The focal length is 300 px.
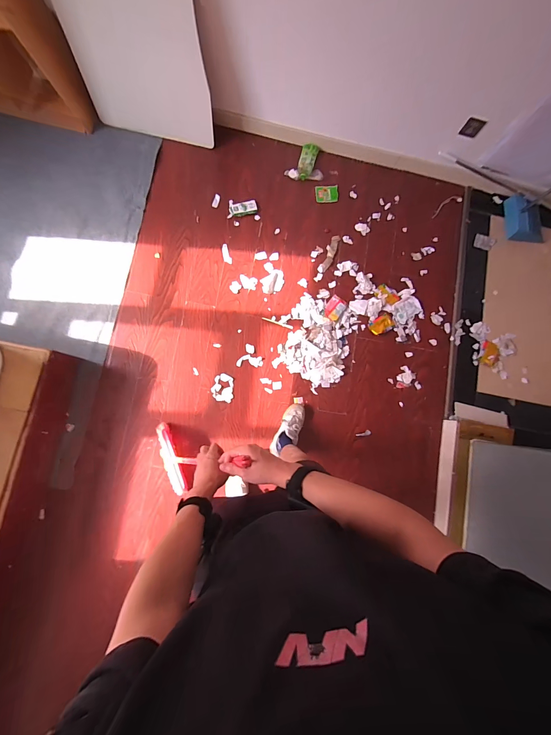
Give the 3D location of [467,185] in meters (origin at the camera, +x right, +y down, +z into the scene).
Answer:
(1.120, -1.062, 1.730)

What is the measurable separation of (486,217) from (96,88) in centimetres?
215.5

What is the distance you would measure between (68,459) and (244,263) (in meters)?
1.264

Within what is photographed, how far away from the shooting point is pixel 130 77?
1360 mm

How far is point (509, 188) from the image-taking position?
67.62 inches

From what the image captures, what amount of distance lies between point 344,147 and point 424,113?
41.8 cm

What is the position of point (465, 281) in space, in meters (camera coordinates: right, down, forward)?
(1.066, -0.482, 1.661)

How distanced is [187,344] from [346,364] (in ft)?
2.671

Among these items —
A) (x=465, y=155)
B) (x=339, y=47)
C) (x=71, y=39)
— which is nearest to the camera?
(x=71, y=39)

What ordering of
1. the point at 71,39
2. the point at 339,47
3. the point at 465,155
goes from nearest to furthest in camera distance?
the point at 71,39 < the point at 339,47 < the point at 465,155

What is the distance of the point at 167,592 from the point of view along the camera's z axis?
378 millimetres

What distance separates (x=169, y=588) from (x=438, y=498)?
1.445 metres

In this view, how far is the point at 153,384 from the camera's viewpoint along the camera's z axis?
1445mm

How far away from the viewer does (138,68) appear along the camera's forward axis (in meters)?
1.334

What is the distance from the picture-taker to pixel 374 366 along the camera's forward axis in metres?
1.546

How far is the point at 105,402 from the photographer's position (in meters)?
1.425

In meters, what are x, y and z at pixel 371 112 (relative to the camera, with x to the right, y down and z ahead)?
(0.516, -1.367, 1.589)

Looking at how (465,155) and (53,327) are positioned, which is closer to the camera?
(53,327)

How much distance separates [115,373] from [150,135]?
1259 mm

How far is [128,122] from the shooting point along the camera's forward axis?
150.3 cm

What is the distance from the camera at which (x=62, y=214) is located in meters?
1.504

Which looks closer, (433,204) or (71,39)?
(71,39)

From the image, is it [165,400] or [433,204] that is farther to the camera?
[433,204]
